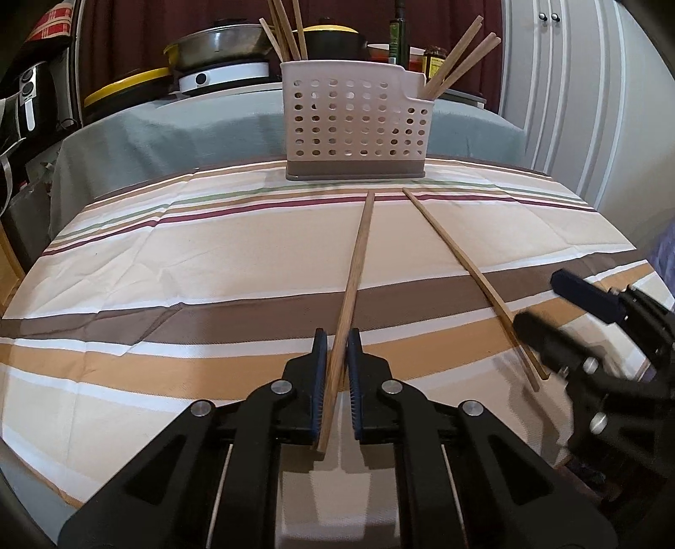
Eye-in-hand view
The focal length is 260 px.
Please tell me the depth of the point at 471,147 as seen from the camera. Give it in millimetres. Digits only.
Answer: 527
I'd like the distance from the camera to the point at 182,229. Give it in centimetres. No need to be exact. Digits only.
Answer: 22
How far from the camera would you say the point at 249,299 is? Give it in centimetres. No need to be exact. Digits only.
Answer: 15
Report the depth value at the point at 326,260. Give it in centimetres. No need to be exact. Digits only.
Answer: 18
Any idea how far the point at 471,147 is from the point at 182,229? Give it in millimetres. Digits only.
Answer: 631
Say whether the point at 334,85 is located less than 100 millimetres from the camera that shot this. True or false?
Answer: false
